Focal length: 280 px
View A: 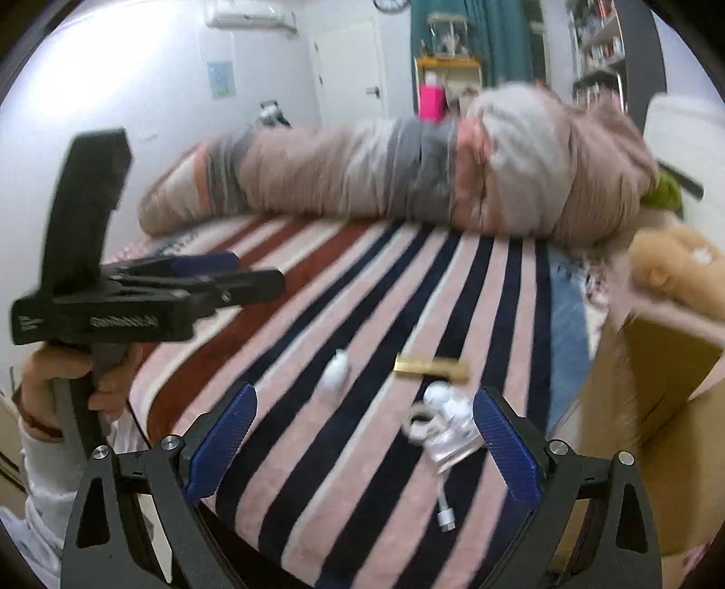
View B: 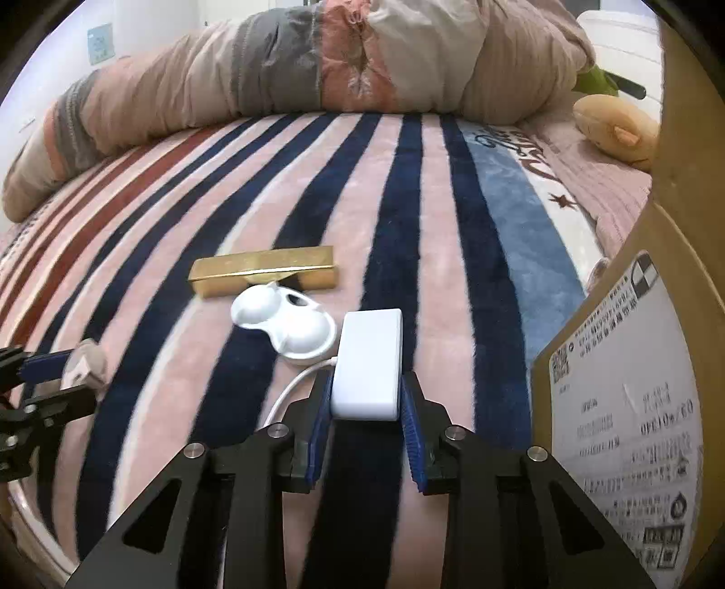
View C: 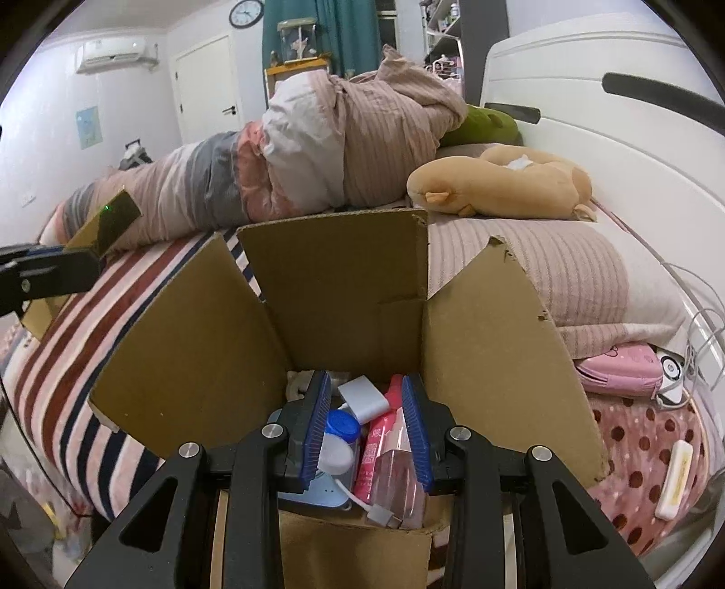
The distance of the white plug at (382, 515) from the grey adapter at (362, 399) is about 10.4 centimeters.
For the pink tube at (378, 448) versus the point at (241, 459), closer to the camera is the point at (241, 459).
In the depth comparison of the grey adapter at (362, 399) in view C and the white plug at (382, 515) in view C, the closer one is the white plug.
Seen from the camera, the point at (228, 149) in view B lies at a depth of 31.1 centimeters.
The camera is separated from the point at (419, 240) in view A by 58.0 centimeters.
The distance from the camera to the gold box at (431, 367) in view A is 31.2 centimeters.
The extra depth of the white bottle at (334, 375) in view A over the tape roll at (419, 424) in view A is 4.6 centimeters.
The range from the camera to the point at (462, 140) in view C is 60.9 centimeters.
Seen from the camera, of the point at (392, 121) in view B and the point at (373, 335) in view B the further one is the point at (392, 121) in view B.
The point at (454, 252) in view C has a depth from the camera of 30.0 centimeters.
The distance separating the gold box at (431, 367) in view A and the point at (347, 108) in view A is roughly 343.5 centimeters.
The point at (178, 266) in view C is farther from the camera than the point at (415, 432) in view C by 44.3 centimeters.
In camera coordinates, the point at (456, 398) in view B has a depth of 12.0 centimeters.
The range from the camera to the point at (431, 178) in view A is 53.0 centimeters.
